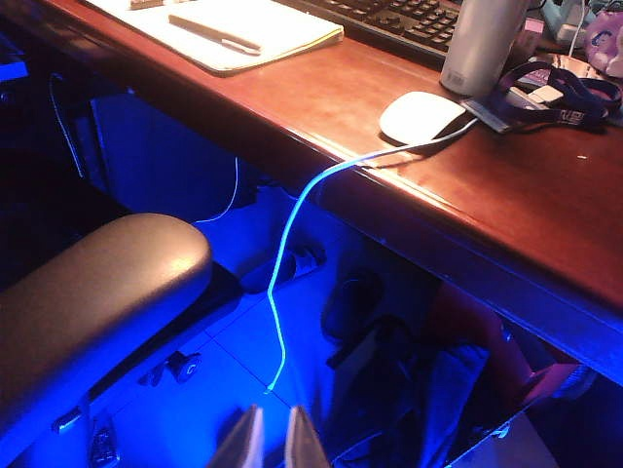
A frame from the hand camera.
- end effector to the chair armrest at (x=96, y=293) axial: 18 centimetres
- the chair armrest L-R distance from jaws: 15 centimetres left
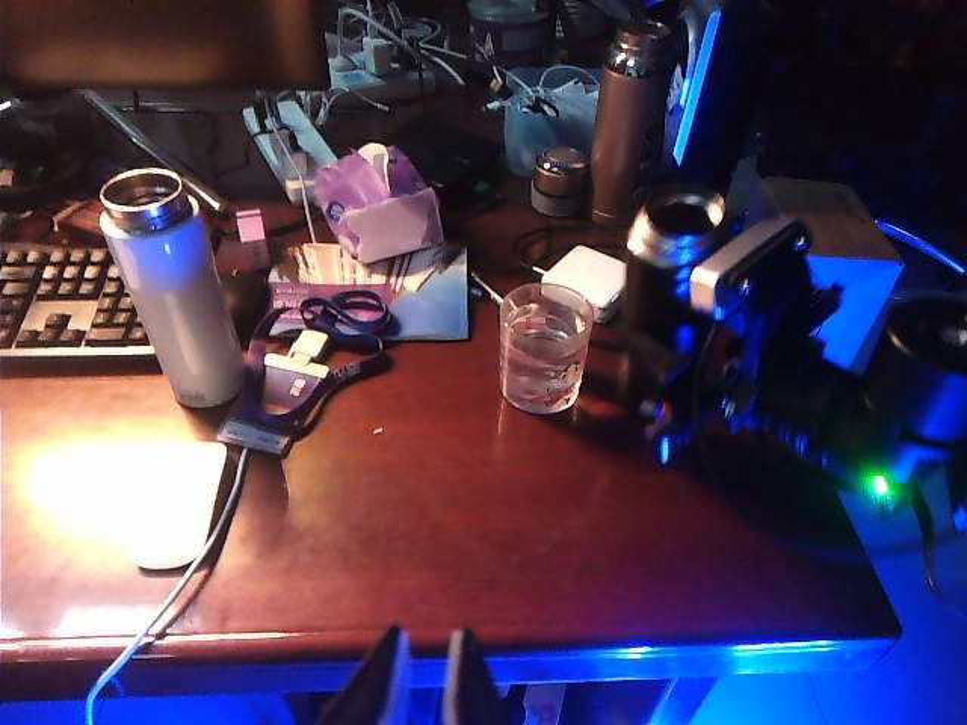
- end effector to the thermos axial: 33 centimetres
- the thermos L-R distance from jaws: 11 centimetres right
